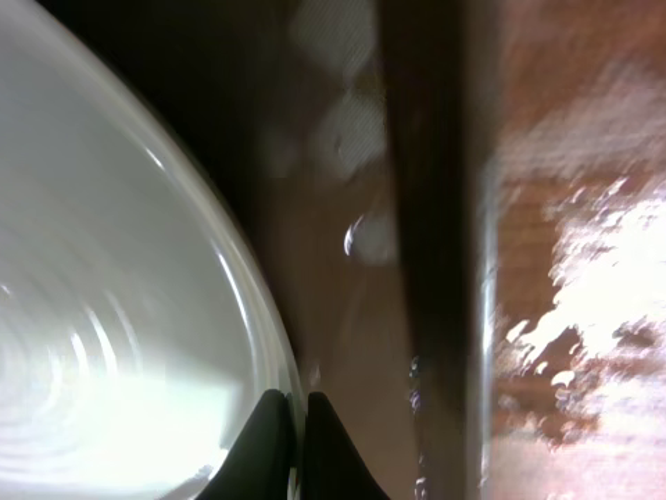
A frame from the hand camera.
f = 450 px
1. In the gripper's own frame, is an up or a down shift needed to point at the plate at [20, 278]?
up
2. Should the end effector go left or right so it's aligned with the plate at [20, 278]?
left
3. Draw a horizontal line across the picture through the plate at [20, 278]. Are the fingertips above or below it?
below
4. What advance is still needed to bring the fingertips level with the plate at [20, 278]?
2.0 cm
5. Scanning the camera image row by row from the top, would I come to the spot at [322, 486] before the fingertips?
no
